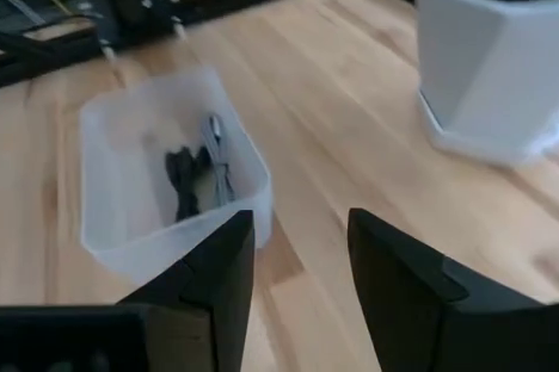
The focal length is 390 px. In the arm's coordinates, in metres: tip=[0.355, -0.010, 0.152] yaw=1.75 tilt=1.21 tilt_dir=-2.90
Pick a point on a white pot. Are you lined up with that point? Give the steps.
White pot: pixel (513, 55)
Going straight down, the gripper lands: below the image
Gap right in the image ≈ 0.141 m
Gap up in the image ≈ 0.159 m
Image right, in the arm's axes = (cos(yaw), sin(yaw)) = (cos(1.75), sin(1.75)) = (-0.178, 0.984)
Image up, in the arm's axes = (-sin(yaw), cos(yaw)) = (-0.984, -0.178)
Move = gap right · image right + gap up · image up = 0.141 · (-0.178, 0.984) + 0.159 · (-0.984, -0.178) = (-0.182, 0.110) m
Target = tip + move = (0.355, -0.010) + (-0.182, 0.110) = (0.173, 0.100) m
Distance to move = √((-0.182)² + 0.110²) = 0.213 m
Lined up (within 0.02 m)? 0.213 ≥ 0.02, so no
